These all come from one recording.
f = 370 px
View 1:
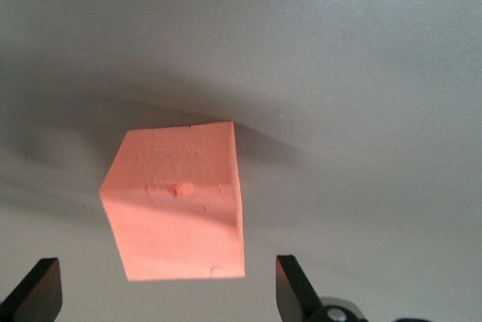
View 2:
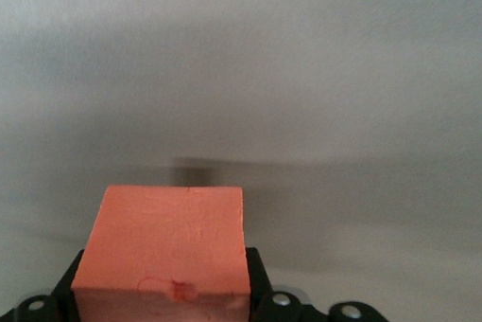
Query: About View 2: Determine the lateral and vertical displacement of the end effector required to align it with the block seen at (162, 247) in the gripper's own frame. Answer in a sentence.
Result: Lining up the fingers on the block seen at (162, 247) means moving them 0.1 cm left and 1.9 cm up.
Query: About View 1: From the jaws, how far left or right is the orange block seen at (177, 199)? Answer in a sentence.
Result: The lateral move that lines the hand up with the orange block seen at (177, 199) is 0.4 cm right.
